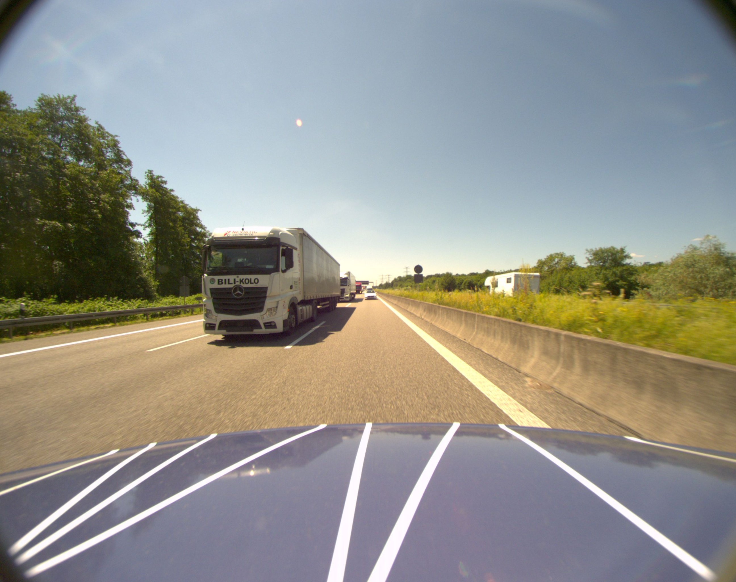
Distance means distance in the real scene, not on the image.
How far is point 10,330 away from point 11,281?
1643 centimetres

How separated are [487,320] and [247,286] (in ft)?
22.7

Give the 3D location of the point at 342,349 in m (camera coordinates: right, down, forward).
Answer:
(-0.76, 1.56, 7.34)

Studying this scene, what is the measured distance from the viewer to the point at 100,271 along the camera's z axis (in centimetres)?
2317

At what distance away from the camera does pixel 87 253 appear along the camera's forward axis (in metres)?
19.9

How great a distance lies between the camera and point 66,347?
8.67 metres

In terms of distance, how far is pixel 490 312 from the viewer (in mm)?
7691

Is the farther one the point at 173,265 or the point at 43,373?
the point at 173,265

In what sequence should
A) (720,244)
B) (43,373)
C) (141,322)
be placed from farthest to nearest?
1. (720,244)
2. (141,322)
3. (43,373)

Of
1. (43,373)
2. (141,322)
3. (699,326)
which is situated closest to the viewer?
(699,326)

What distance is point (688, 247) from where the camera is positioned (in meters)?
25.4

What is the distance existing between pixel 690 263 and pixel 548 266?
5289 centimetres

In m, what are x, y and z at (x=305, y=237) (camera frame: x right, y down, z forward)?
(-2.70, -2.39, 11.02)

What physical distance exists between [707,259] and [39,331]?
4726 cm

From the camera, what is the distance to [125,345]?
8.72 metres

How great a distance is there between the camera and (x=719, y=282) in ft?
72.0

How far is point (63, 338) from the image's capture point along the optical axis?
34.3 ft

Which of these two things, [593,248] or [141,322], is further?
[593,248]

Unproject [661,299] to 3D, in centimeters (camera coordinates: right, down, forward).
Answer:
(2852, 52, 2523)

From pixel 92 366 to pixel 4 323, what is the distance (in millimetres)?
9625

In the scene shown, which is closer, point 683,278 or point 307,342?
point 307,342

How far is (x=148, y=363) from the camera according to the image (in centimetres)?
628

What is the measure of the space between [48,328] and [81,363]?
1002cm
